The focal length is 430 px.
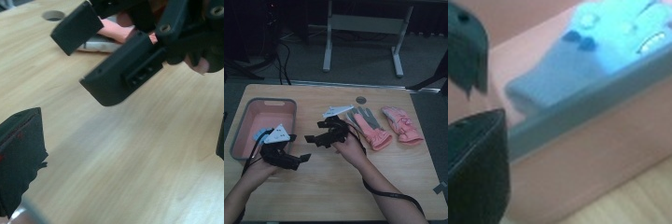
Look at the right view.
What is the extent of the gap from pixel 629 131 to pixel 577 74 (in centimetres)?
7.1

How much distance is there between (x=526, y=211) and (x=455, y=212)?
15.3 centimetres

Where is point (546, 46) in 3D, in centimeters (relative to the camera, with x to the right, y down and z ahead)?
(-1.0, -5.1, 34.6)

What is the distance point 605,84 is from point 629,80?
0.010 m

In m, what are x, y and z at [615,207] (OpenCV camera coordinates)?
(0.031, 0.053, 0.239)

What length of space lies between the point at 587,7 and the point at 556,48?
58mm

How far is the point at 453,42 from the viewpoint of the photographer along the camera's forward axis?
0.126 metres

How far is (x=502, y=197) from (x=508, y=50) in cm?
27.0

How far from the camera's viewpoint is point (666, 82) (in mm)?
193

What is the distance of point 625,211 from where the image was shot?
0.773 feet

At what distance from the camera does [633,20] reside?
0.296 meters

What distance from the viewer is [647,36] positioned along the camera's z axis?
0.922ft

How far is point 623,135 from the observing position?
0.209 metres

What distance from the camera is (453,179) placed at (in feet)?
0.251

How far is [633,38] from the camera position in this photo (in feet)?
0.928

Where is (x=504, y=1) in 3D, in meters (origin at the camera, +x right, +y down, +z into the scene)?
(-0.041, -0.085, 0.342)

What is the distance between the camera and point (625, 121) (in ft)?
0.664
